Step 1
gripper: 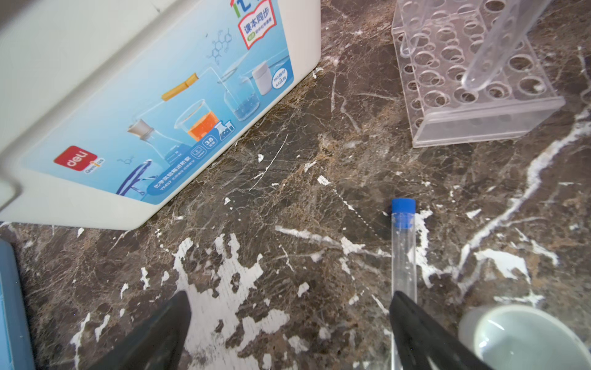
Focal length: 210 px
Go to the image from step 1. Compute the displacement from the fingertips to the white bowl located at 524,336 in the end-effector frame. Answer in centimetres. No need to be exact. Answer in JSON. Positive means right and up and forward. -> {"right_cm": 13, "up_cm": -3, "forward_cm": 0}
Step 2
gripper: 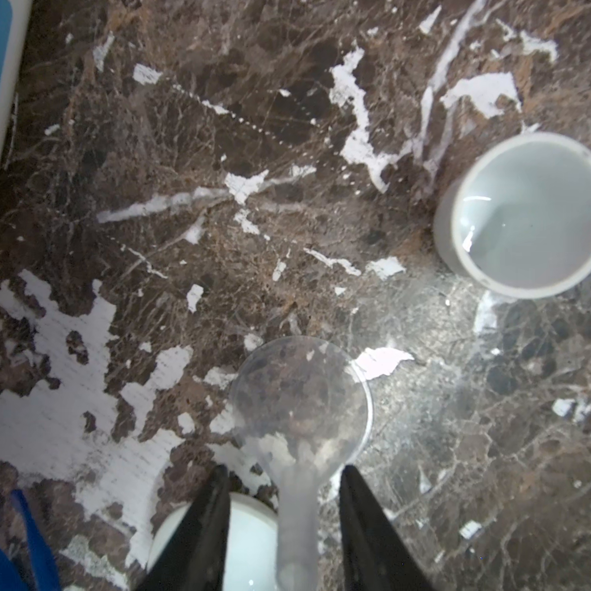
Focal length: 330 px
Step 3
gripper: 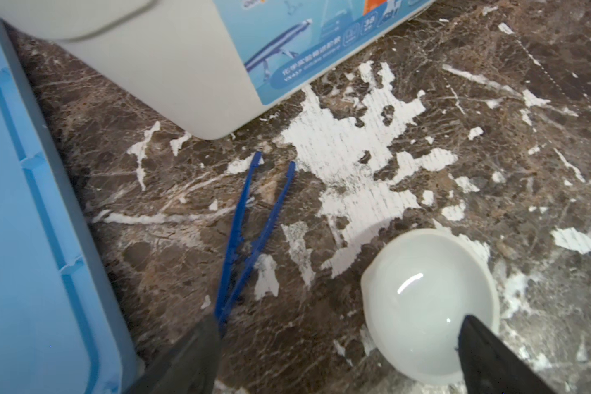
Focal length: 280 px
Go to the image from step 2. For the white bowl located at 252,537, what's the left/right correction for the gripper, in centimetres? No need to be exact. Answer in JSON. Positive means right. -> {"right_cm": -1}
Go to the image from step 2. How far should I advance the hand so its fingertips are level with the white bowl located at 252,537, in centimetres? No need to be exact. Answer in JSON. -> {"estimate_cm": 2}
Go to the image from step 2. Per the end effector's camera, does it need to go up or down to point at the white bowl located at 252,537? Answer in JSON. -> {"estimate": "down"}
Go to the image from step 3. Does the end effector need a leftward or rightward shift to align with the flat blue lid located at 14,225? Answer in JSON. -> {"estimate": "left"}
